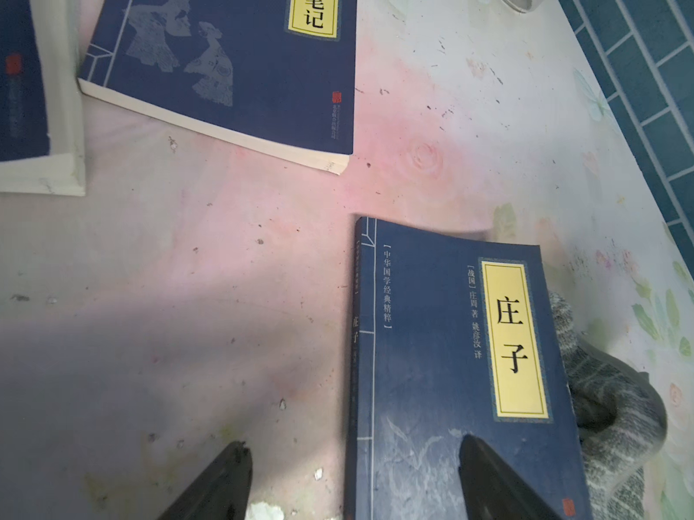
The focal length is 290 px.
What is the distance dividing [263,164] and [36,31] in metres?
0.09

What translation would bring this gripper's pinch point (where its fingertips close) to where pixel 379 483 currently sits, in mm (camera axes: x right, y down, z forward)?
(12, 43, 40)

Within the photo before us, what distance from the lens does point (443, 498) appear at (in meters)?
0.14

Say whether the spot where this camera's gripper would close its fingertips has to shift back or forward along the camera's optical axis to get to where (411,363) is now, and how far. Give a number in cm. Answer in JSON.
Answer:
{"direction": "forward", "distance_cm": 6.3}

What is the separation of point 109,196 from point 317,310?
0.11 m

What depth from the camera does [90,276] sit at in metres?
0.12

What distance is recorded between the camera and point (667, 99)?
439 mm

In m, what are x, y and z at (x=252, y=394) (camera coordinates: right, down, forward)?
(-0.043, 0.059, 0.133)

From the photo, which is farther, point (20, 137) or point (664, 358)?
point (664, 358)

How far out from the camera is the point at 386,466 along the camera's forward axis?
0.14 metres

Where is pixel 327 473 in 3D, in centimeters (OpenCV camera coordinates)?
(-0.9, 9.6, 13.5)

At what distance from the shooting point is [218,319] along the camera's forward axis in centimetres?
13.7

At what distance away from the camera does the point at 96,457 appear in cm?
10.6

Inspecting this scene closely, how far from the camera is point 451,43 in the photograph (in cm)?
28.7

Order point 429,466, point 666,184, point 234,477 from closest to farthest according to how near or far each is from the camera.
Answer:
point 234,477 → point 429,466 → point 666,184

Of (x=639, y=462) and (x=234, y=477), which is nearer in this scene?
(x=234, y=477)

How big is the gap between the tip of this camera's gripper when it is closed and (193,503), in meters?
0.05

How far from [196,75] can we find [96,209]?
8.0cm

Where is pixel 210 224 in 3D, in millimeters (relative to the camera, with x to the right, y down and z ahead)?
(-68, -16, 148)

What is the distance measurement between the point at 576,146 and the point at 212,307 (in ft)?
1.42

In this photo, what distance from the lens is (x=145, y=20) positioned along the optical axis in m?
0.15

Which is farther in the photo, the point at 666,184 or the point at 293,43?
the point at 666,184

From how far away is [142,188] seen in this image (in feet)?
0.46

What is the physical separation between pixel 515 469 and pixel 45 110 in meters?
0.25

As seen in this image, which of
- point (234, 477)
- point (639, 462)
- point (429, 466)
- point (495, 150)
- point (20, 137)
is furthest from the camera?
point (495, 150)

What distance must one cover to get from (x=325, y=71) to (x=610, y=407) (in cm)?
26.9

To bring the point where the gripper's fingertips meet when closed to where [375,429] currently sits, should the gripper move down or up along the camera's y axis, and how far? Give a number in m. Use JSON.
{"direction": "down", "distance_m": 0.022}
